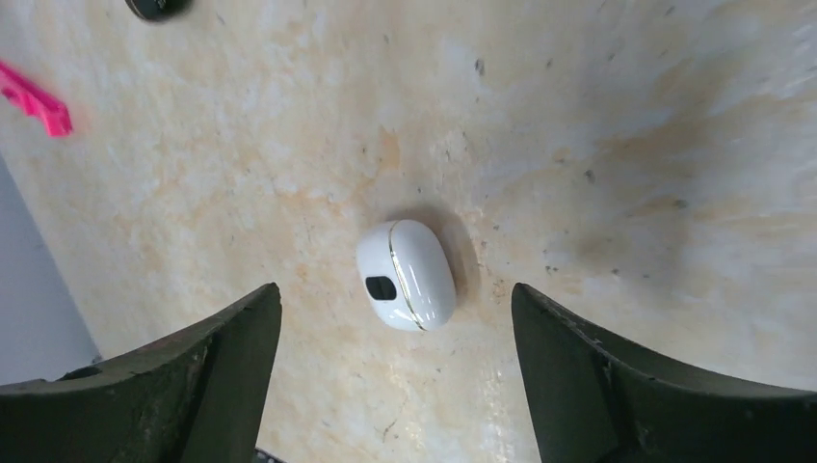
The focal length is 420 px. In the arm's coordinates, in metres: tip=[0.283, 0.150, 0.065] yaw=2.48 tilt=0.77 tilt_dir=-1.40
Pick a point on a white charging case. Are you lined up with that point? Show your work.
White charging case: pixel (404, 269)
Where the gripper would land if it went straight down: (463, 246)
Error right in the picture ≈ -0.017 m
Error up in the picture ≈ -0.007 m
Picture right, in the arm's axes = (cos(yaw), sin(yaw)) = (cos(2.48), sin(2.48)) = (-0.789, 0.614)
Picture up, in the arm's axes = (-sin(yaw), cos(yaw)) = (-0.614, -0.789)
Move = error right × picture right + error up × picture up = -0.017 × (-0.789, 0.614) + (-0.007) × (-0.614, -0.789) = (0.018, -0.005) m
Goal = tip + move = (0.283, 0.150) + (0.018, -0.005) = (0.301, 0.145) m
Distance to move = √(0.018² + (-0.005)²) = 0.019 m
Lined up (within 0.02 m)? 0.019 < 0.02, so yes
